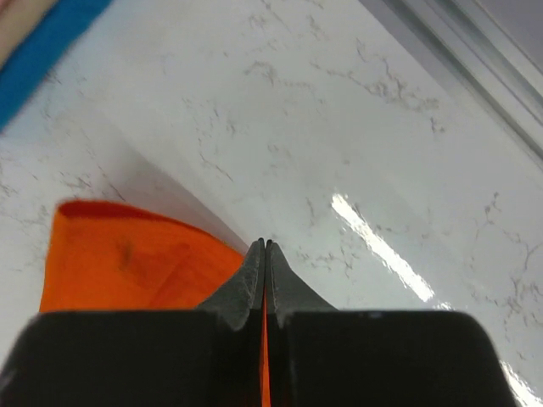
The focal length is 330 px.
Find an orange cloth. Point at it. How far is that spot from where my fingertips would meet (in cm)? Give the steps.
Where the fingertips would meet: at (265, 250), depth ≈ 14.9 cm
Orange cloth: at (117, 256), depth ≈ 21.9 cm
Ahead = object depth − fingertip depth = 21.9 − 14.9 = 7.0 cm
Right of the fingertips ≈ -9.9 cm
Down from the fingertips ≈ 1.4 cm
Distance = √(ahead² + right² + down²) = √(7.0² + (-9.9)² + 1.4²) = 12.2 cm
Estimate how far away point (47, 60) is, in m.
0.208
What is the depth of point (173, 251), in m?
0.220
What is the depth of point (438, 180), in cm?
20.4
